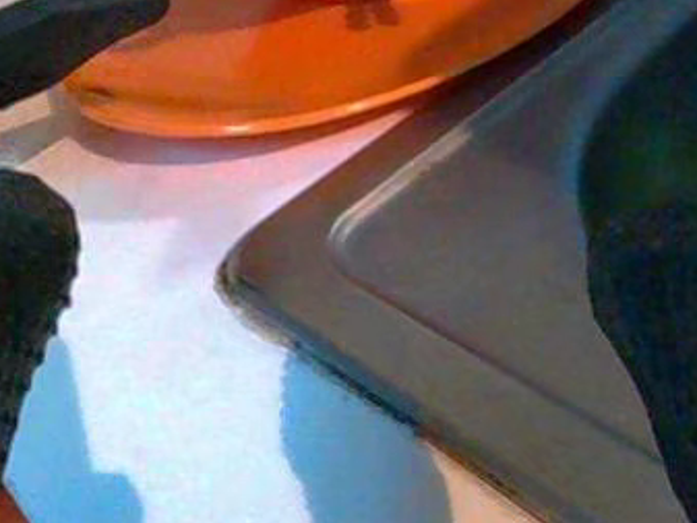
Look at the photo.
The distance between the lens and pixel (377, 457) is 16.7 centimeters.
The camera is separated from pixel (199, 397) by 19.0 centimeters.
Seen from the camera, pixel (534, 521) lies at a depth of 15.1 centimeters.
